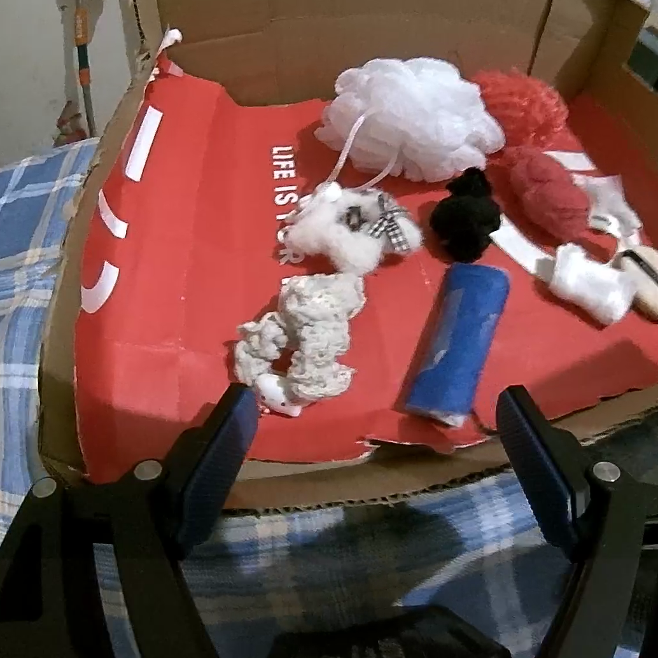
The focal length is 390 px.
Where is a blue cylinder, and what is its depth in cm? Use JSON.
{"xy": [475, 291], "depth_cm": 17.1}
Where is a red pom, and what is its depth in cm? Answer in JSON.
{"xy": [531, 112], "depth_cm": 22.1}
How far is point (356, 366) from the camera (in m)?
0.164
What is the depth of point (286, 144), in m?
0.243
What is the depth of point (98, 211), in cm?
13.0
